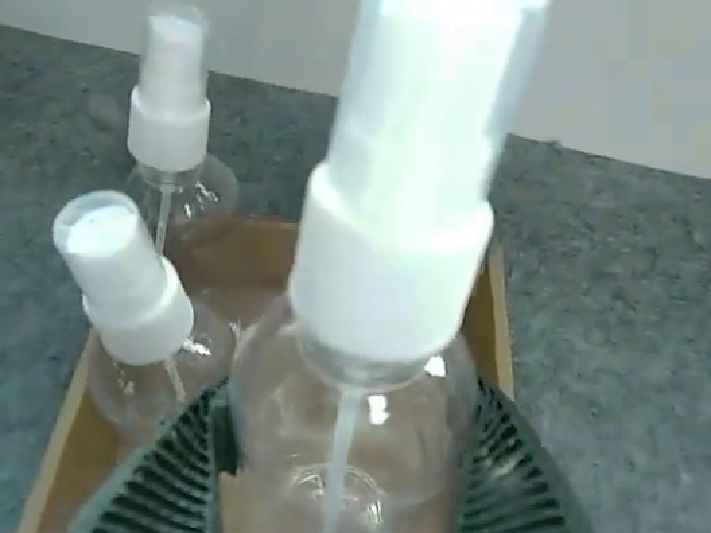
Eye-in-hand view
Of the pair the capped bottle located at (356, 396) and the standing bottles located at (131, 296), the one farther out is the standing bottles.
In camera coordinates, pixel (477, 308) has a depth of 26 centimeters.
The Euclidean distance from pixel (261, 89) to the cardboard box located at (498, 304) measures 21 centimeters.
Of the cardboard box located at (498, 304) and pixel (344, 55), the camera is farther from pixel (344, 55).
